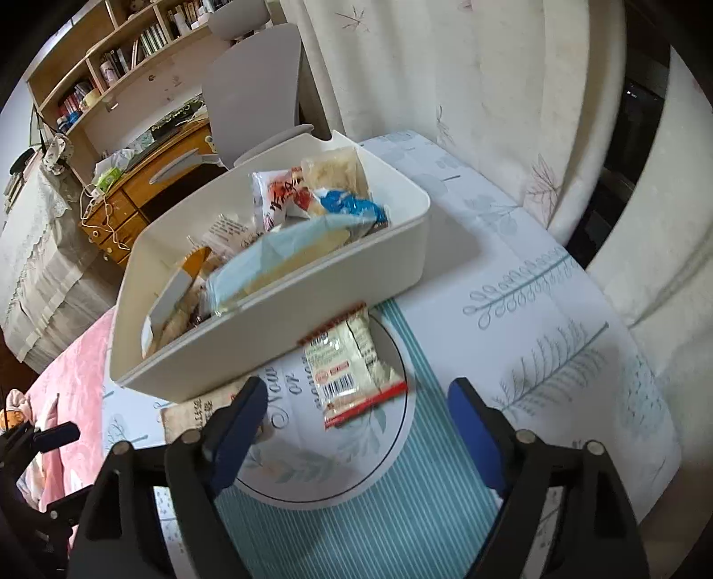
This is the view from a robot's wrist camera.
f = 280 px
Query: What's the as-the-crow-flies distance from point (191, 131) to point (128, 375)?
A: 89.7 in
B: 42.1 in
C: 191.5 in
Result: B
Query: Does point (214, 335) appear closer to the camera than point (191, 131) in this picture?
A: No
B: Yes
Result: B
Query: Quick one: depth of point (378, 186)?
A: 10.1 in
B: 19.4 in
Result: A
